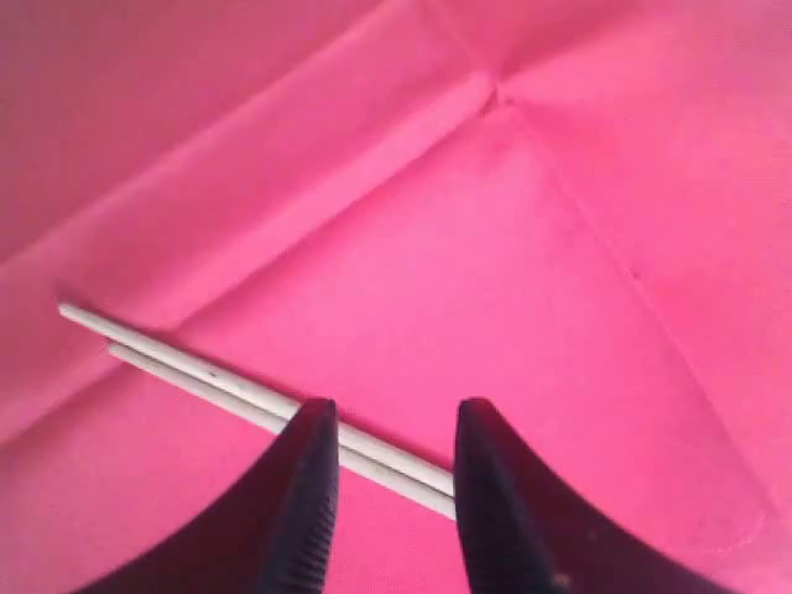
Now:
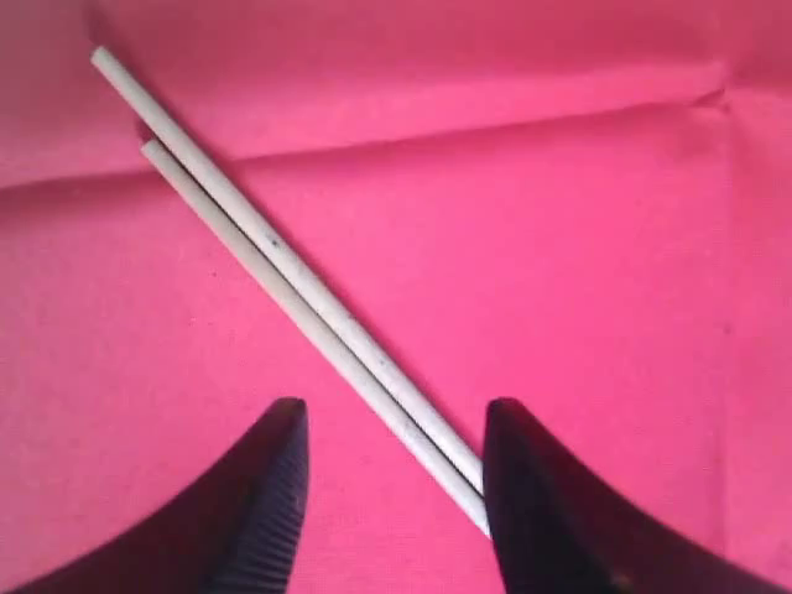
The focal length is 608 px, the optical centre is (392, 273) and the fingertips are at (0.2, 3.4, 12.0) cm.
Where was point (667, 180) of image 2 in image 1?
[493, 185]
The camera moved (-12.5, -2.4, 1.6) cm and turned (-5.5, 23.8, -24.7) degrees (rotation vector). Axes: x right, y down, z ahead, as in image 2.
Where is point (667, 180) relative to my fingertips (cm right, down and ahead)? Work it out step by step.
Same point in image 1: (493, 185)
Lens distortion: small
Without the rotation = (493, 185) rotated by (5.5, -23.8, 24.7) degrees = (285, 122)
Parallax in x = 285 - 667 = -382 px
Pixels from centre = 285 - 392 = -107 px
Depth = (focal length * move right - pixels from centre * move ahead) / parallax = (608 * (-12.5) - (-107) * 1.6) / (-382) = (-7600 - (-171.2)) / (-382) = -7428.8 / (-382) = 19.4 cm
Right of the camera = (x - centre x) * depth / focal length = (667 - 392) * 19.4 / 608 = 8.8 cm
Down from the camera = (y - centre y) * depth / focal length = (180 - 273) * 19.4 / 608 = -3.0 cm
Offset = (right, down, depth) - fingertips = (8.8, -3.0, 19.4) - (0.2, 3.4, 12.0) = (8.6, -6.4, 7.4) cm
Would the fingertips close on that exact spot? no
